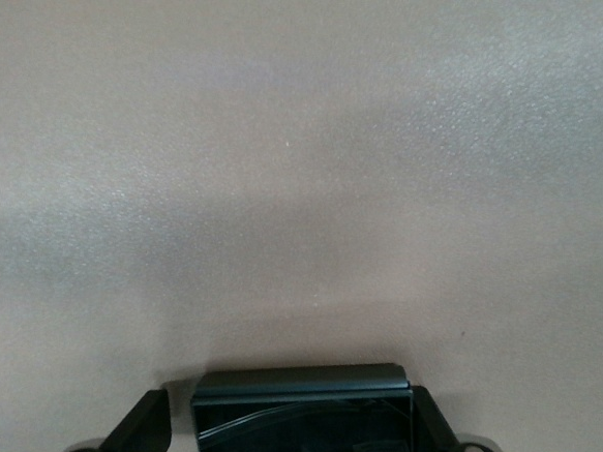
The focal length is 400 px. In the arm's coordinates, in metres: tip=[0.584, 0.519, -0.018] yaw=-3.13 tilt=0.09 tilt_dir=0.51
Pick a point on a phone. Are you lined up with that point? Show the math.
Phone: pixel (302, 434)
Spot straight below the gripper: (287, 395)
Offset right in the picture ≈ 0.010 m
Offset up in the picture ≈ 0.007 m, ignoring height (the point only appears below the landing spot because of the viewpoint)
Picture right, in the arm's axes = (cos(yaw), sin(yaw)) = (cos(-3.13), sin(-3.13)) = (-1.000, -0.012)
Picture up, in the arm's axes = (-sin(yaw), cos(yaw)) = (0.012, -1.000)
Move = offset right × picture right + offset up × picture up = 0.010 × (-1.000, -0.012) + 0.007 × (0.012, -1.000) = (-0.010, -0.007) m
New position = tip + move = (0.584, 0.519) + (-0.010, -0.007) = (0.574, 0.512) m
Distance to move = √((-0.010)² + (-0.007)²) = 0.012 m
Lined up (within 0.02 m)? 0.012 < 0.02, so yes
